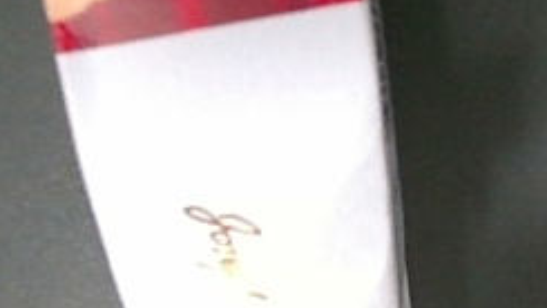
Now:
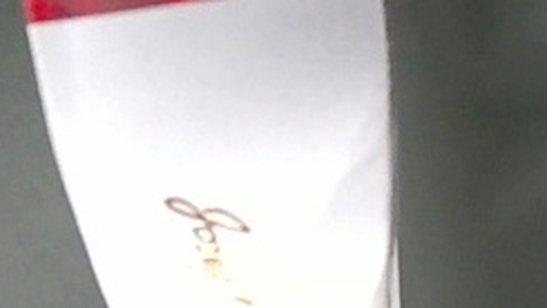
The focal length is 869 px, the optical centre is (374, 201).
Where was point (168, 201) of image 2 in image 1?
moved
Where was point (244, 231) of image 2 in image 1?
moved
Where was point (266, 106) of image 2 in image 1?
moved
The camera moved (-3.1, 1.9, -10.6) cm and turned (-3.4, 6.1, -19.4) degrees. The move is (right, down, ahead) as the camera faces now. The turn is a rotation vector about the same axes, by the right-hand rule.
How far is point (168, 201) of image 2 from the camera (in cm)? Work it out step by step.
In image 1: it moved, so can't triangulate
Estimated depth ≈ 10.3 cm
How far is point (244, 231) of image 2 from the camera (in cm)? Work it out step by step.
In image 1: it moved, so can't triangulate
Estimated depth ≈ 10.4 cm
